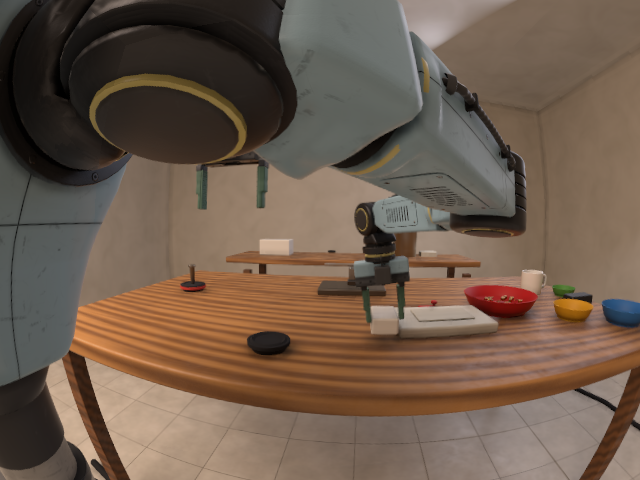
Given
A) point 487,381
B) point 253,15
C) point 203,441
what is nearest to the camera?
point 253,15

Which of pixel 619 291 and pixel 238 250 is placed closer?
pixel 619 291

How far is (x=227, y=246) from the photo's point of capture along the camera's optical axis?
11.660 feet

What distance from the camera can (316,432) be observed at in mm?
1233

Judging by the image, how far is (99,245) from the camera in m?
2.375

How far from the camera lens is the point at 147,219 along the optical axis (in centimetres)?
318.9

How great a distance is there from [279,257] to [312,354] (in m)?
1.346

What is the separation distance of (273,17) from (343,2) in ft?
0.111

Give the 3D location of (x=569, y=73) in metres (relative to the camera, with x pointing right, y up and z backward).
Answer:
(2.605, 1.739, -1.826)

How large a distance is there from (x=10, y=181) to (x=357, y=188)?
3342 millimetres

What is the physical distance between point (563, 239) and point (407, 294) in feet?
10.105

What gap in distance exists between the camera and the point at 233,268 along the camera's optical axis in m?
3.560

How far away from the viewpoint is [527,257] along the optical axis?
308.7 centimetres

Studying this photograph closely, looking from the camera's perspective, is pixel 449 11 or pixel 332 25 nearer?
pixel 332 25

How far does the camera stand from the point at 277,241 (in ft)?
6.508

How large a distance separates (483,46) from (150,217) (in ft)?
13.672

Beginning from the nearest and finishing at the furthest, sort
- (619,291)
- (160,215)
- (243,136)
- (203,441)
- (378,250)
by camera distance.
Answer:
(243,136)
(378,250)
(203,441)
(619,291)
(160,215)

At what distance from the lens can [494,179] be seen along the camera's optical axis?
0.622 ft

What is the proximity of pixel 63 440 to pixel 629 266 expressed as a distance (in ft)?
11.130

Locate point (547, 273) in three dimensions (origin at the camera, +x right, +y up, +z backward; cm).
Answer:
(301.4, -44.4, -296.1)

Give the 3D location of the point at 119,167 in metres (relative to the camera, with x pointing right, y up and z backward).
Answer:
(-0.127, 0.046, -0.147)

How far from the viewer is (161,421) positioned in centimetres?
116.2
